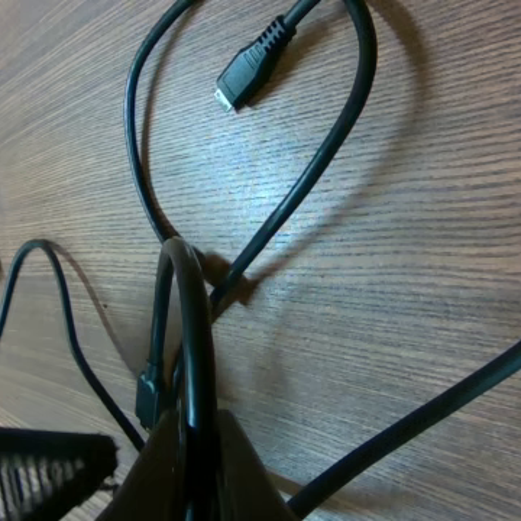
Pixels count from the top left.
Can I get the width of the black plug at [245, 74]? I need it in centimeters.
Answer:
1.6
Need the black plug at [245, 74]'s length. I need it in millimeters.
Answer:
43
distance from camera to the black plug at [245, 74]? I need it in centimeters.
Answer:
19.2
